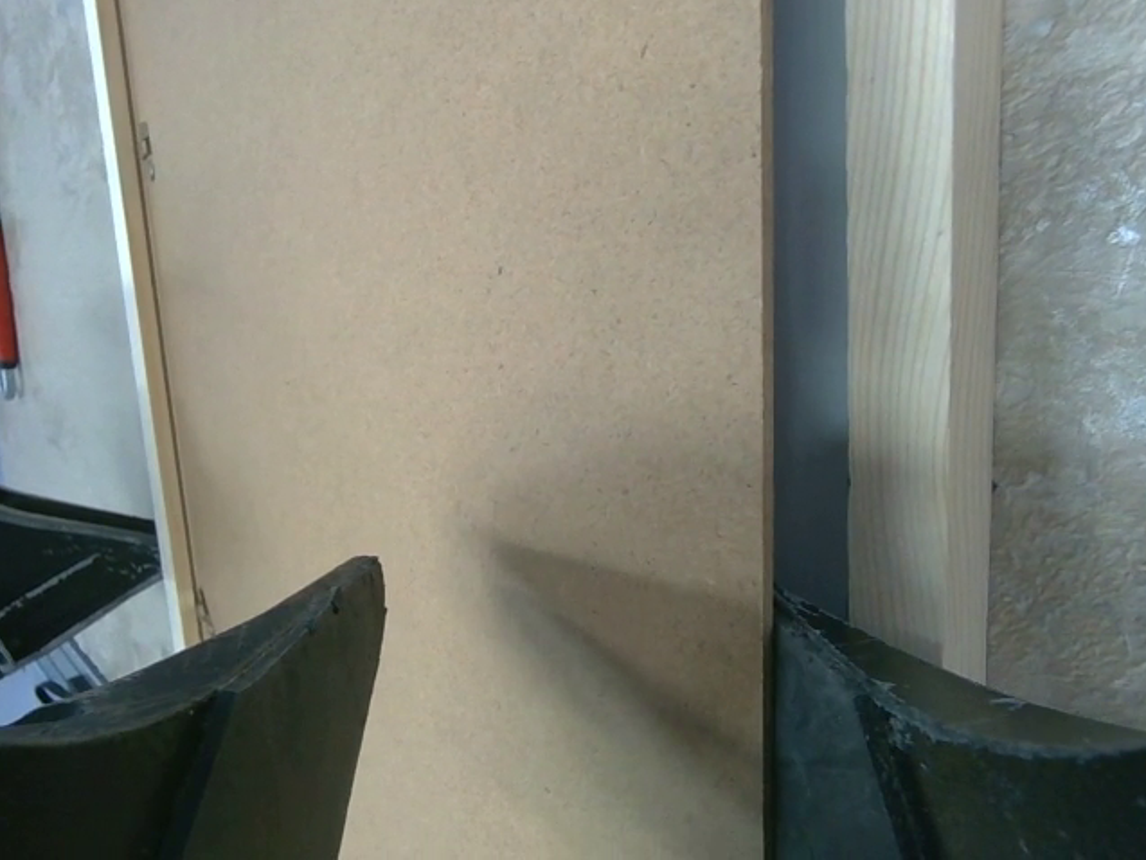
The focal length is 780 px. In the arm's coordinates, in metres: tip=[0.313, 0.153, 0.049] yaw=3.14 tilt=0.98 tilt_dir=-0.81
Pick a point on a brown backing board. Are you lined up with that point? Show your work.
Brown backing board: pixel (457, 184)
Where the gripper would land if lowered straight down: (560, 572)
Error right in the image ~ -0.030 m
Error up in the image ~ 0.075 m
Image right, in the arm's axes = (cos(yaw), sin(yaw)) = (cos(3.14), sin(3.14)) = (-1.000, 0.002)
Image up, in the arm's axes = (-sin(yaw), cos(yaw)) = (-0.002, -1.000)
Move = error right * image right + error up * image up = -0.030 * (-1.000, 0.002) + 0.075 * (-0.002, -1.000) = (0.030, -0.075) m
Target = tip + move = (0.313, 0.153) + (0.030, -0.075) = (0.343, 0.078) m
Distance to move = sqrt(0.030**2 + (-0.075)**2) = 0.081 m
Lined up (within 0.02 m)? 0.081 >= 0.02, so no
